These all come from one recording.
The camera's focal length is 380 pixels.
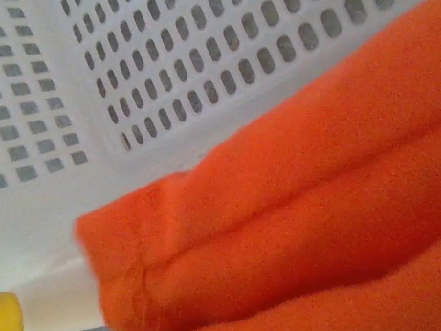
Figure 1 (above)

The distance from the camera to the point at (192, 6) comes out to 16.8 cm.
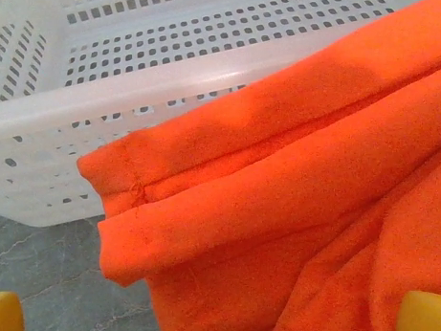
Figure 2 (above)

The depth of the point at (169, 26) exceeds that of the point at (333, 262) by 19.4 cm.
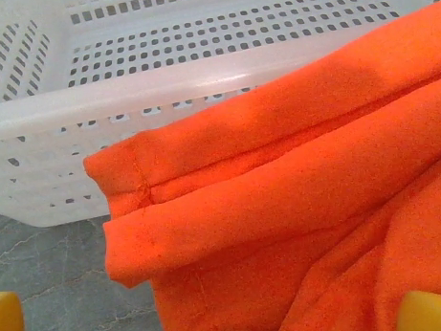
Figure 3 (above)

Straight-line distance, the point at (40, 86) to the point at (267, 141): 21.6 cm.
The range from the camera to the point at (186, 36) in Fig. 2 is 29.5 cm.
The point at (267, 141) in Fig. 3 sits 10.4 cm from the camera.
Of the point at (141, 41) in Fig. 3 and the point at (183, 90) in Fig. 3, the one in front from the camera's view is the point at (183, 90) in Fig. 3.
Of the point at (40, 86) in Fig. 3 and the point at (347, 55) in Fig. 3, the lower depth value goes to the point at (347, 55) in Fig. 3.
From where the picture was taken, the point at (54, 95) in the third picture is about 10.3 cm away.
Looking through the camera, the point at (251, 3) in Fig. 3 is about 31.8 cm away.
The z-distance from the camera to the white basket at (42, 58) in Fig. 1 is 19.5 cm.
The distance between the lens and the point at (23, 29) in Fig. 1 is 19.2 cm.
